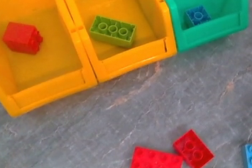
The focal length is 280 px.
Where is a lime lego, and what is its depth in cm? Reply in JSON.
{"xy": [113, 30], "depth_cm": 42.6}
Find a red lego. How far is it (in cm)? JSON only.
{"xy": [22, 38], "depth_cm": 39.4}
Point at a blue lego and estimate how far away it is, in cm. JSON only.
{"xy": [198, 15], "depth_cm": 43.7}
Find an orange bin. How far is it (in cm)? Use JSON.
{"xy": [152, 2], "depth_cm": 39.2}
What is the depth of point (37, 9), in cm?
44.0
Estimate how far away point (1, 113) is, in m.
0.390
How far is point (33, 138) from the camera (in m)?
0.381
